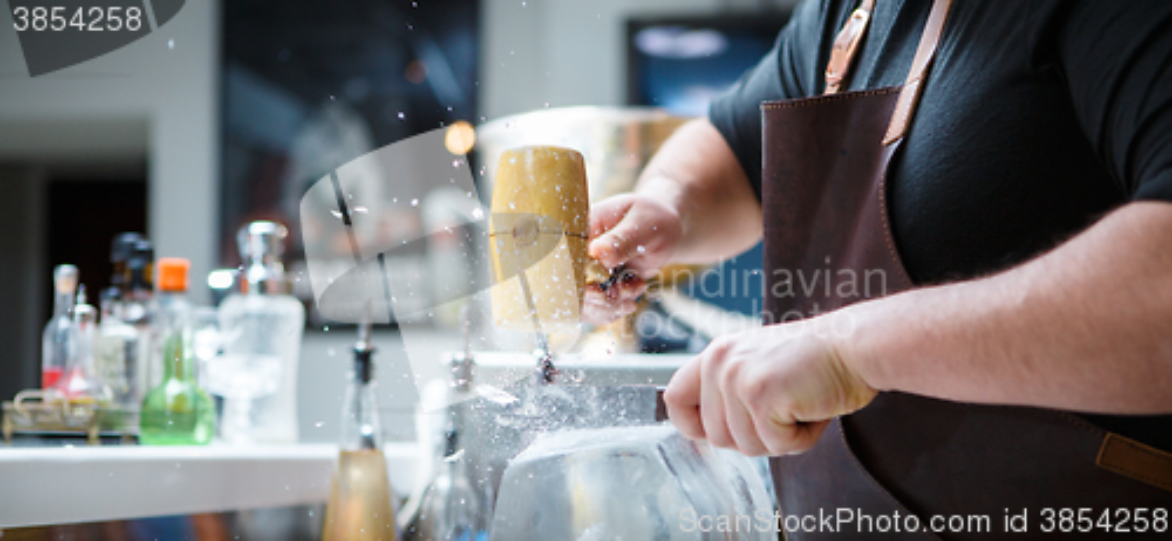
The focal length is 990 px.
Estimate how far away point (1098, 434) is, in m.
0.656
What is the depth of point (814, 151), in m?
0.796
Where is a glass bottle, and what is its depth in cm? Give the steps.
Location: (259, 345)
Edges: (256, 439), (263, 223)
Span in pixels = sqrt((263 - 256)^2 + (439 - 223)^2) = 216 px
Real span ≈ 25.0 cm
Distance from the camera = focal length * real span / span in pixels = 990 * 25.0 / 216 = 114.6 cm
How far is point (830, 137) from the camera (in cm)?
78.6
